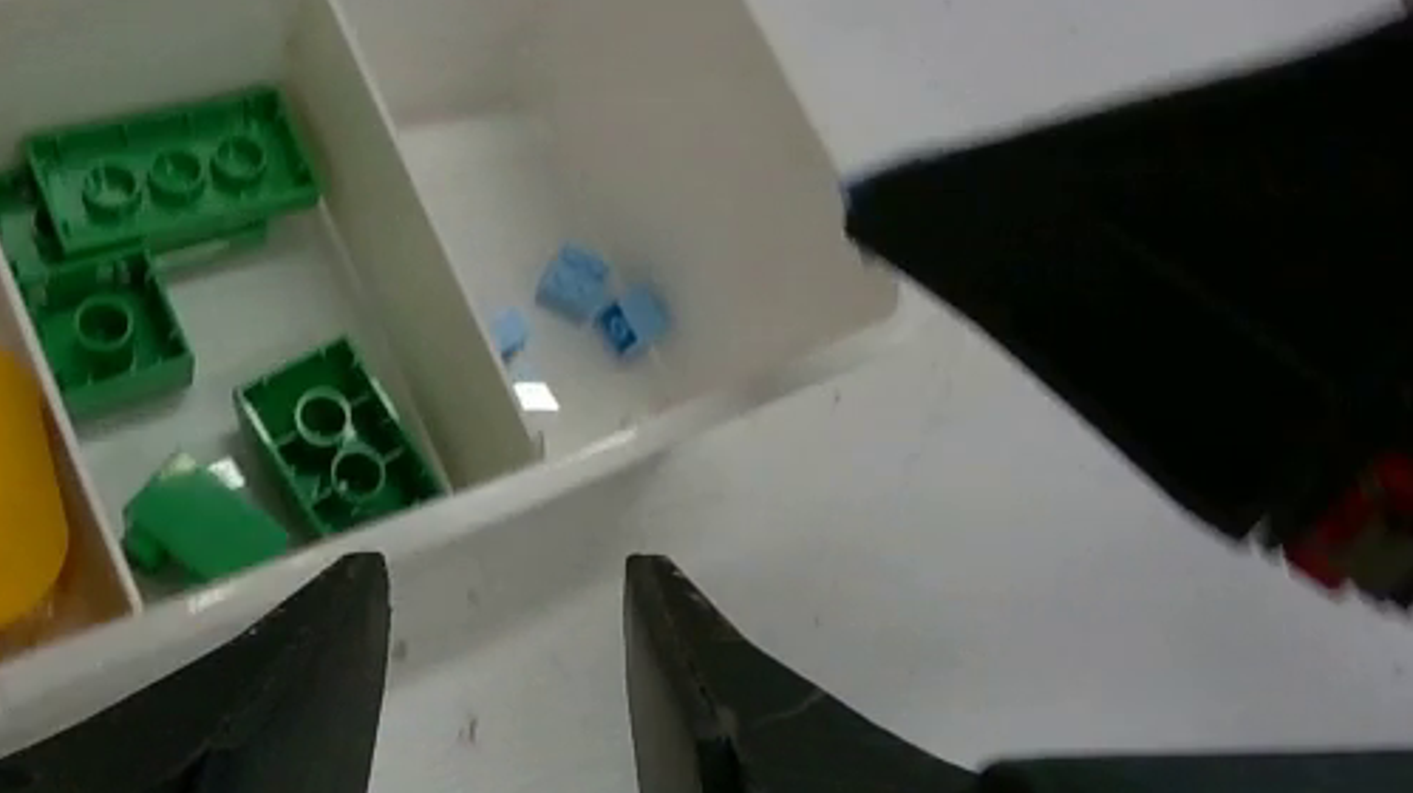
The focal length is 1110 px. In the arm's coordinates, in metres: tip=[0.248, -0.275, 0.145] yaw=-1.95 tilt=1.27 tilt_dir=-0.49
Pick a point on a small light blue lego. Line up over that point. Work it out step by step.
Small light blue lego: pixel (635, 315)
Going straight down, the gripper lands at: (363, 713)
Error right in the image ≈ 0.067 m
Error up in the image ≈ 0.110 m
Image right, in the arm's axes = (cos(yaw), sin(yaw)) = (cos(-1.95), sin(-1.95)) = (-0.370, -0.929)
Image up, in the arm's axes = (-sin(yaw), cos(yaw)) = (0.929, -0.370)
Move = error right × image right + error up × image up = 0.067 × (-0.370, -0.929) + 0.110 × (0.929, -0.370) = (0.077, -0.103) m
Target = tip + move = (0.248, -0.275) + (0.077, -0.103) = (0.325, -0.378) m
Length of the move = √(0.077² + (-0.103)²) = 0.129 m
Lined up before moving (within 0.02 m)? 0.129 ≥ 0.02, so no
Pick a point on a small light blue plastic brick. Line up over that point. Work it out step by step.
Small light blue plastic brick: pixel (573, 284)
Going straight down, the gripper lands at: (363, 713)
Error right in the image ≈ 0.051 m
Error up in the image ≈ 0.120 m
Image right, in the arm's axes = (cos(yaw), sin(yaw)) = (cos(-1.95), sin(-1.95)) = (-0.370, -0.929)
Image up, in the arm's axes = (-sin(yaw), cos(yaw)) = (0.929, -0.370)
Move = error right × image right + error up × image up = 0.051 × (-0.370, -0.929) + 0.120 × (0.929, -0.370) = (0.093, -0.092) m
Target = tip + move = (0.248, -0.275) + (0.093, -0.092) = (0.341, -0.367) m
Length of the move = √(0.093² + (-0.092)²) = 0.131 m
Lined up before moving (within 0.02 m)? 0.131 ≥ 0.02, so no
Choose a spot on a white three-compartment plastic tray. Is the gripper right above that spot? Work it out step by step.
White three-compartment plastic tray: pixel (511, 38)
Going straight down, the gripper lands at: (363, 713)
Error right in the image ≈ 0.025 m
Error up in the image ≈ 0.180 m
Image right, in the arm's axes = (cos(yaw), sin(yaw)) = (cos(-1.95), sin(-1.95)) = (-0.370, -0.929)
Image up, in the arm's axes = (-sin(yaw), cos(yaw)) = (0.929, -0.370)
Move = error right × image right + error up × image up = 0.025 × (-0.370, -0.929) + 0.180 × (0.929, -0.370) = (0.158, -0.090) m
Target = tip + move = (0.248, -0.275) + (0.158, -0.090) = (0.406, -0.365) m
Length of the move = √(0.158² + (-0.090)²) = 0.182 m
Lined up (within 0.02 m)? 0.182 ≥ 0.02, so no
